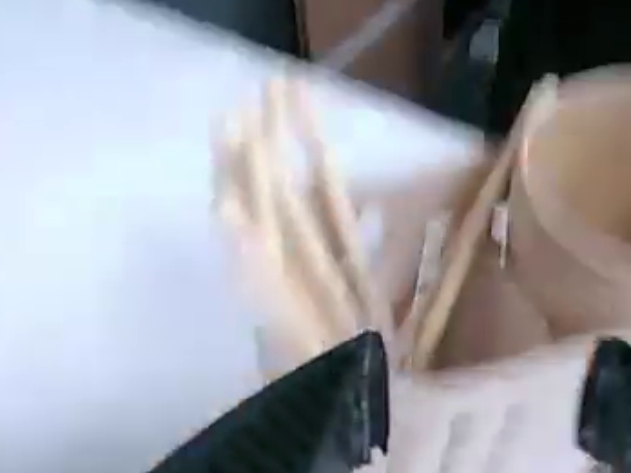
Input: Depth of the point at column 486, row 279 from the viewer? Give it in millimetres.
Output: Close to 243 millimetres.
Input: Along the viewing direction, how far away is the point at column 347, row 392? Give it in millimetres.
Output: 118 millimetres.
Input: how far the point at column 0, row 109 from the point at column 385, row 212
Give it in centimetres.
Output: ~29.5 centimetres
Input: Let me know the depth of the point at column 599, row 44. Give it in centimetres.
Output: It's 64.6 centimetres away.
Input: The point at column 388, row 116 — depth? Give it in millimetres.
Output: About 477 millimetres.
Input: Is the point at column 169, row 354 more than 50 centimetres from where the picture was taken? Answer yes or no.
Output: No
